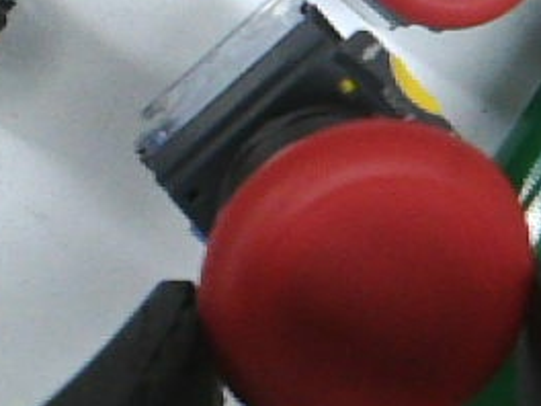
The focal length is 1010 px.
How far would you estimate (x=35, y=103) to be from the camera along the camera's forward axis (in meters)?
0.241

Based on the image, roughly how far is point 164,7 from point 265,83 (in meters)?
0.085

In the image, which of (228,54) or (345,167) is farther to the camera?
(228,54)

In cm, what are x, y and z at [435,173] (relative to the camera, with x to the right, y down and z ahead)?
(1.8, -0.3, 11.0)

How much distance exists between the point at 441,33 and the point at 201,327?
16.4 cm

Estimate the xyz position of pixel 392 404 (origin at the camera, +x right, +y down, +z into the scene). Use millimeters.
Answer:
(14, 22, 113)

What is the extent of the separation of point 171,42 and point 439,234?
0.146 metres

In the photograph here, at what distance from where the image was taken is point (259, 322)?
0.108 m

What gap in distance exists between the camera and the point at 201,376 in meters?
0.103

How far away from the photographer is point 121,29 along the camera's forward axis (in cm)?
24.0

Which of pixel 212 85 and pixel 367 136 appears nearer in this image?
pixel 367 136

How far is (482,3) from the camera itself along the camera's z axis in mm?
176

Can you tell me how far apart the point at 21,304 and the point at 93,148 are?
0.134 feet

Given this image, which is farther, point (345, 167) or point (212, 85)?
point (212, 85)

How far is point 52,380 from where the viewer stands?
10.10 inches

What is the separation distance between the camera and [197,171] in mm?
162

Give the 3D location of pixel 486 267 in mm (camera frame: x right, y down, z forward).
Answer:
(24, 7, 111)

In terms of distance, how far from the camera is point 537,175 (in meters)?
0.193

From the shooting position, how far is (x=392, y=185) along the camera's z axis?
0.108 meters

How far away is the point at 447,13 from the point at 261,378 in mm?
90

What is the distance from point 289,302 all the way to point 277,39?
7.1cm
